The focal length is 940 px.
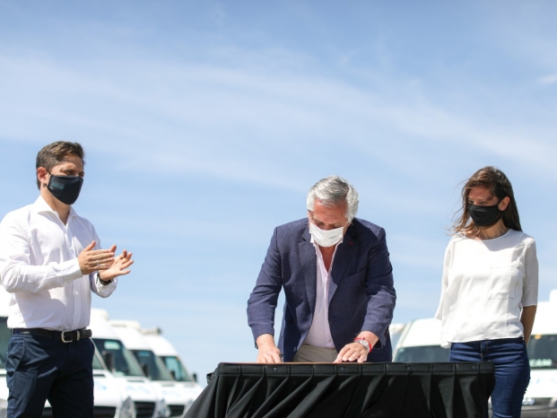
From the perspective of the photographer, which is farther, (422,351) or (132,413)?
(422,351)

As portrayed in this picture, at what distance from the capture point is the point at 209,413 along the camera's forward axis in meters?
4.06

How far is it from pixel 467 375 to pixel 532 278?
4.97 feet

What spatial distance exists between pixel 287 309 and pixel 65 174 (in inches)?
59.7

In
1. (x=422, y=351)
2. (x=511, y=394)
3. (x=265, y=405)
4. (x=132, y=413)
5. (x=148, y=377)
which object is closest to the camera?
(x=265, y=405)

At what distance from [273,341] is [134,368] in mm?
10560

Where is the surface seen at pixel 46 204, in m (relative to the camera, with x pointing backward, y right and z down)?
(-5.55, -1.37, -0.02)

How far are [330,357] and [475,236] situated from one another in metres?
1.18

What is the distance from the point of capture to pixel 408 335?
1430 cm

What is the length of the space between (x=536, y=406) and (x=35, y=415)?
26.5 feet

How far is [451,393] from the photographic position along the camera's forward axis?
413cm

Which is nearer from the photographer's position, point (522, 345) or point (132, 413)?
point (522, 345)

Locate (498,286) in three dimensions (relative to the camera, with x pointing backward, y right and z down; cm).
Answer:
(-539, 126, 45)

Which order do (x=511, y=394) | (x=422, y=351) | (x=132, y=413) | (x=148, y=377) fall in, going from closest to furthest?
(x=511, y=394) < (x=132, y=413) < (x=422, y=351) < (x=148, y=377)

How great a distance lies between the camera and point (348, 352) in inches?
185

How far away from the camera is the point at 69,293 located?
5435 mm

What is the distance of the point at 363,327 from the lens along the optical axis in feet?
16.5

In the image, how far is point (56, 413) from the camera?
5384 mm

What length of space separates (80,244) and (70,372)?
778 mm

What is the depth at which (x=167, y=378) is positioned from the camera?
2024 cm

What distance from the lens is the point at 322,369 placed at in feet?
13.5

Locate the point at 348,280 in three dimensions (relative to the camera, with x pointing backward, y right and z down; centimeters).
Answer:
(-520, 39, 40)

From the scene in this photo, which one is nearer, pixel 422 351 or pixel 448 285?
pixel 448 285
